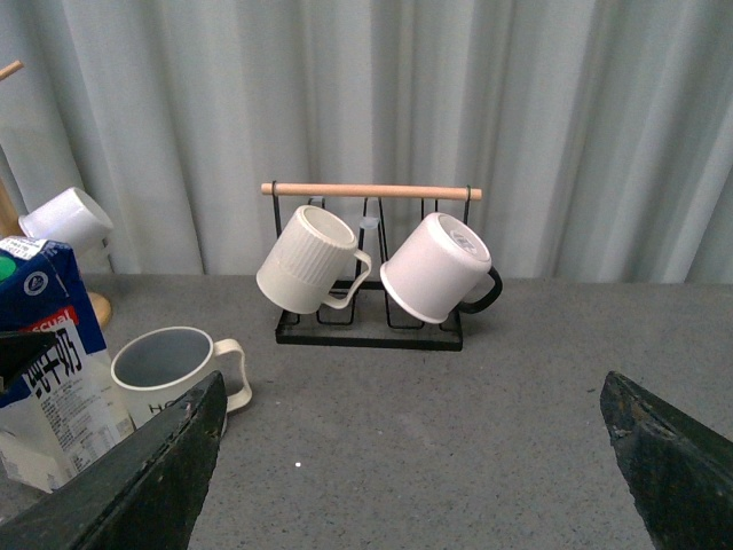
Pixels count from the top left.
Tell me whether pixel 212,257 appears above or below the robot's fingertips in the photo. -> above
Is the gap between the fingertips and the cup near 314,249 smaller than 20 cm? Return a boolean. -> false
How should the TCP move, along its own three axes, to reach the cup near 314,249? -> 6.4 cm to the left, 13.8 cm down, 34.6 cm forward
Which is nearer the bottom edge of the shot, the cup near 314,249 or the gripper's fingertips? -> the gripper's fingertips
